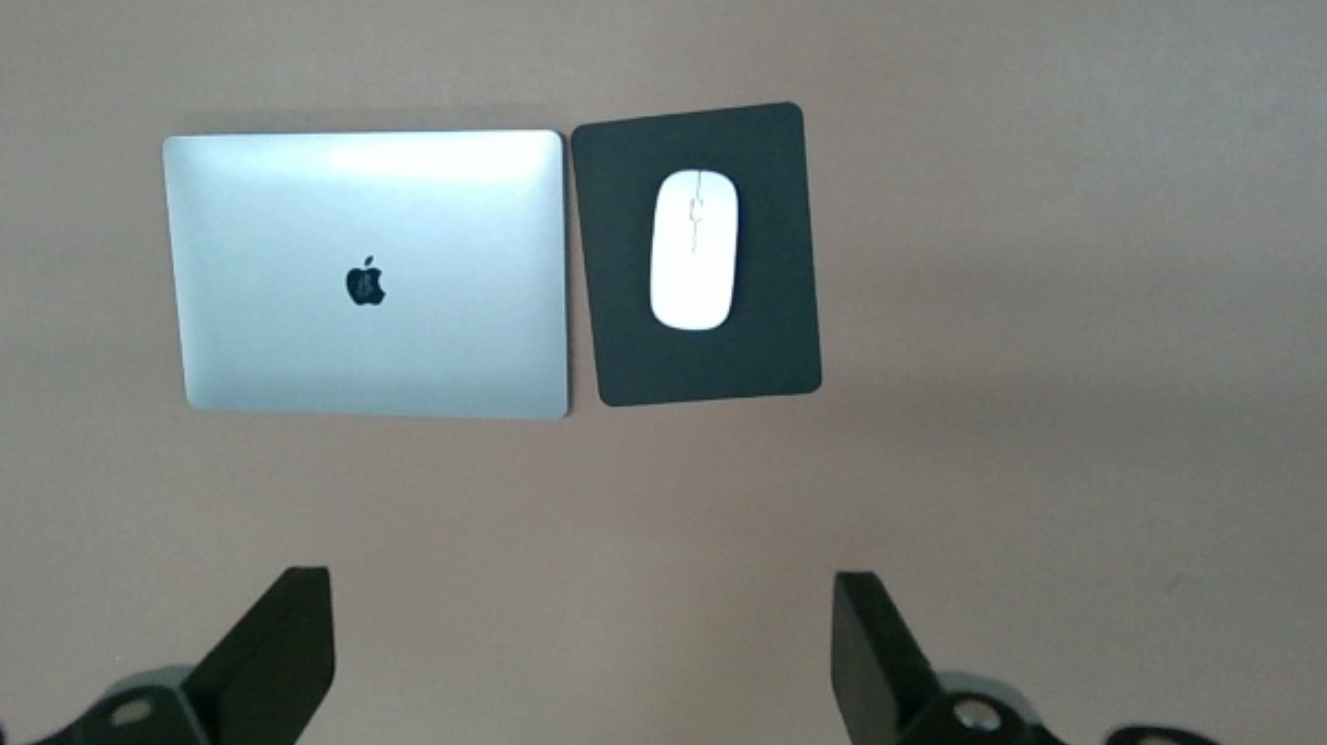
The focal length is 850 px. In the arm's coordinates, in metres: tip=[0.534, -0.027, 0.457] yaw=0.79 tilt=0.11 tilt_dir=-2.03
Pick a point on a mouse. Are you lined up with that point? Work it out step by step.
Mouse: at (693, 251)
Going straight down, the gripper lands at: (684, 304)
Gap right in the picture ~ 0.007 m
Gap up in the picture ~ 0.038 m
Picture right, in the arm's axes = (cos(yaw), sin(yaw)) = (cos(0.79), sin(0.79)) = (0.704, 0.710)
Picture up, in the arm's axes = (-sin(yaw), cos(yaw)) = (-0.710, 0.704)
Move = gap right * picture right + gap up * picture up = 0.007 * (0.704, 0.710) + 0.038 * (-0.710, 0.704) = (-0.022, 0.032) m
Target = tip + move = (0.534, -0.027) + (-0.022, 0.032) = (0.512, 0.005) m
Distance to move = sqrt((-0.022)**2 + 0.032**2) = 0.039 m
Lined up (within 0.02 m)? 0.039 >= 0.02, so no
